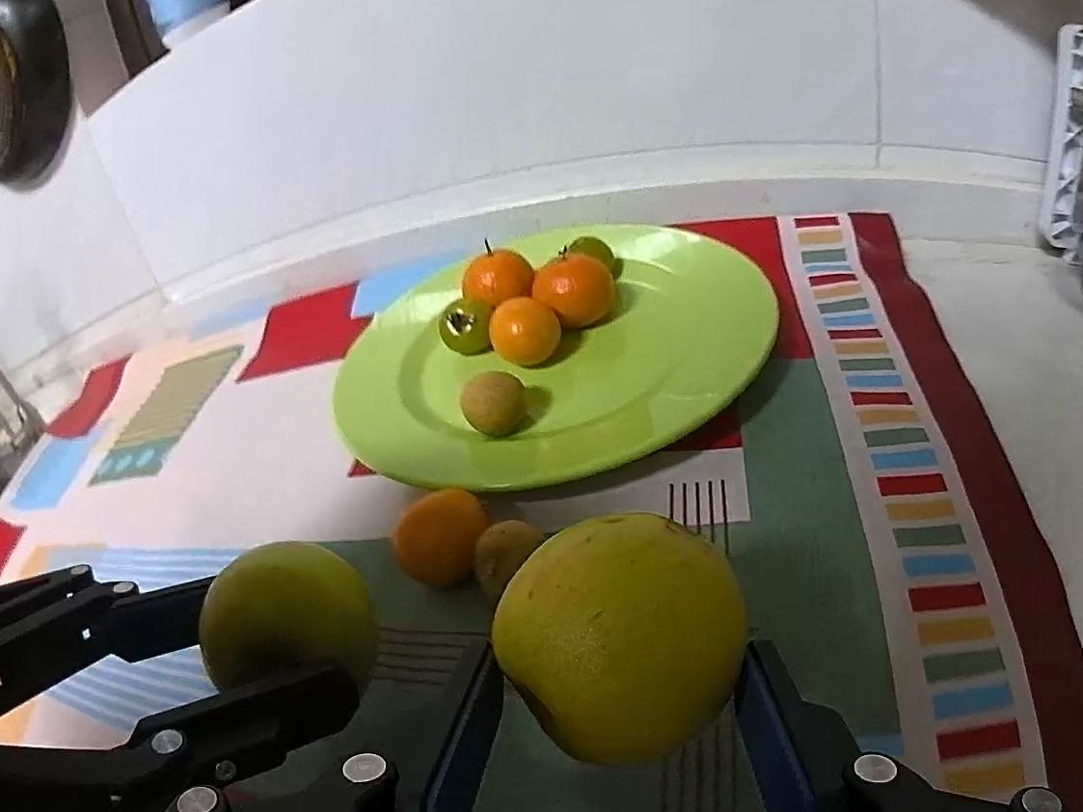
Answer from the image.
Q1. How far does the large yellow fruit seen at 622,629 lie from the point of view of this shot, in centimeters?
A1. 9.7 cm

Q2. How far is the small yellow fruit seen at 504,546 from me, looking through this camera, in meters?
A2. 0.184 m

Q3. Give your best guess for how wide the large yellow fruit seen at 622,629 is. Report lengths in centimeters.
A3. 4.4 cm

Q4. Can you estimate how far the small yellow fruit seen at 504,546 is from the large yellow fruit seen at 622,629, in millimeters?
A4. 95 mm

